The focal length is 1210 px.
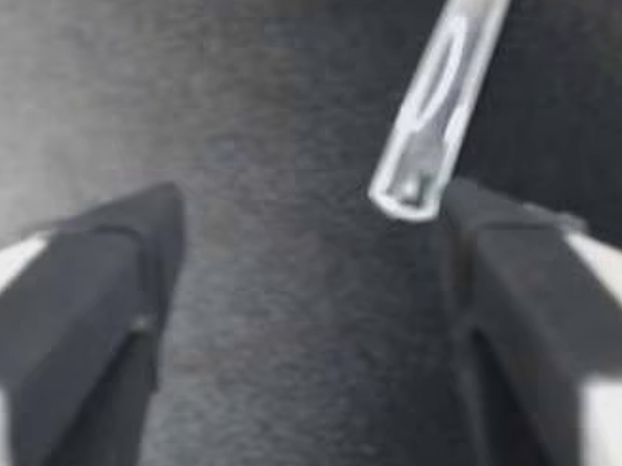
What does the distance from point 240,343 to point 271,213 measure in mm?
32

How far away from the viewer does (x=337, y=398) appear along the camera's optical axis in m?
0.28

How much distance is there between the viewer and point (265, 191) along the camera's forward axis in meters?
0.29

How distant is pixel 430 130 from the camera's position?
286mm

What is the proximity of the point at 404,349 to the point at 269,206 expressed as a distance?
4.7cm

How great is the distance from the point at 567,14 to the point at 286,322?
99 millimetres

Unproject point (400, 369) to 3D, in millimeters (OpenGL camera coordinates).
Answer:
(21, -32, -280)

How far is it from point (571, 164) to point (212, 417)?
0.10m

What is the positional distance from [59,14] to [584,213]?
5.48 inches

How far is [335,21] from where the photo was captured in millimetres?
294

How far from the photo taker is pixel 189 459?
28.4 cm

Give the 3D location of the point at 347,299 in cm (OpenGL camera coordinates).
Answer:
(0.8, -1.6, -28.3)

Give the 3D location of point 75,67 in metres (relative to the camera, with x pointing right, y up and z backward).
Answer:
(-0.059, 0.042, -0.303)

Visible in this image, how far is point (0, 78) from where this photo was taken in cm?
30.6

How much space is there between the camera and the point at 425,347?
27.9cm

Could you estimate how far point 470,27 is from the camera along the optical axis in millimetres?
289

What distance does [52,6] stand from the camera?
0.31 metres

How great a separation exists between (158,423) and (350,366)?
47 mm
